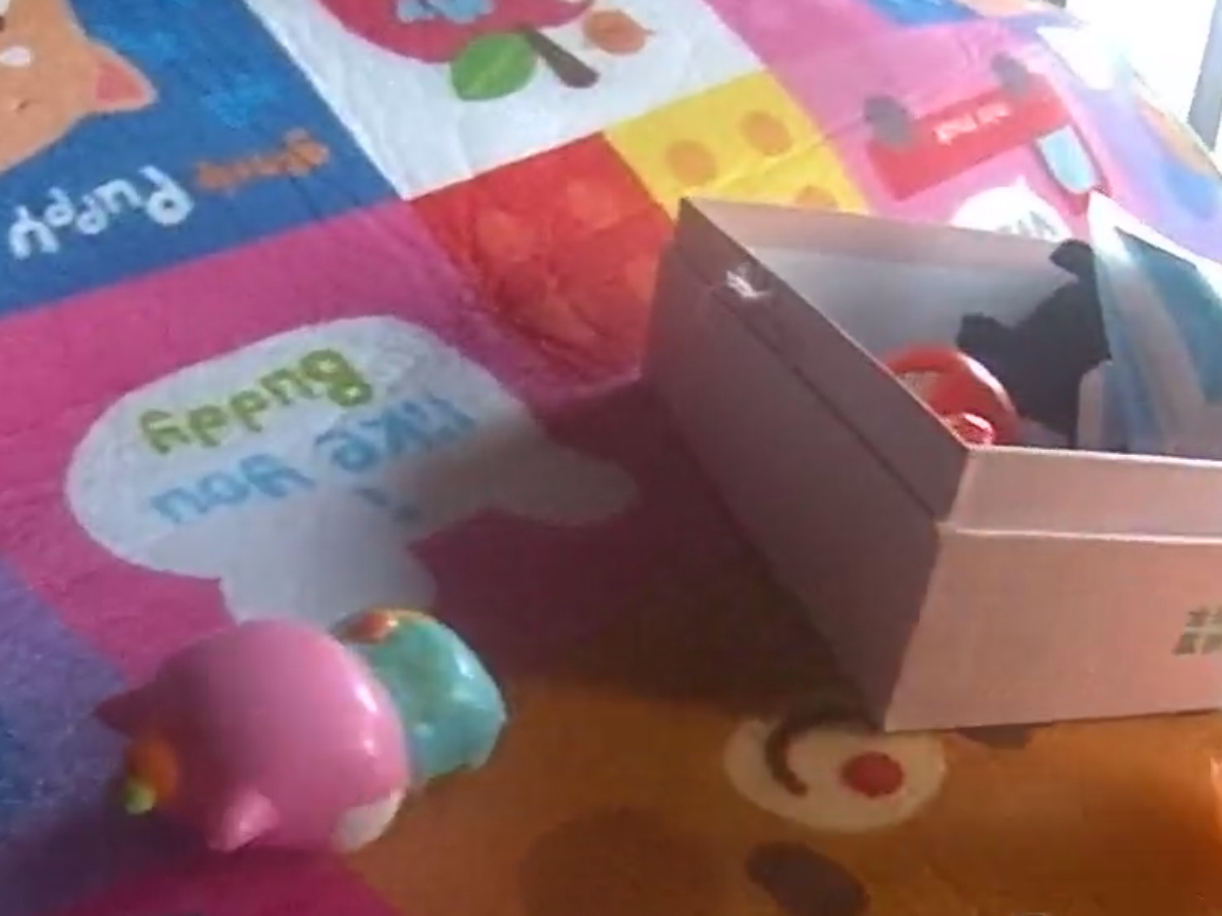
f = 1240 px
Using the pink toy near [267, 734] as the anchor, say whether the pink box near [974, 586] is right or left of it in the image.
right

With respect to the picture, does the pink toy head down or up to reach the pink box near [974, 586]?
up

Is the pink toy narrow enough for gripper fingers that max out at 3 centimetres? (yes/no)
no

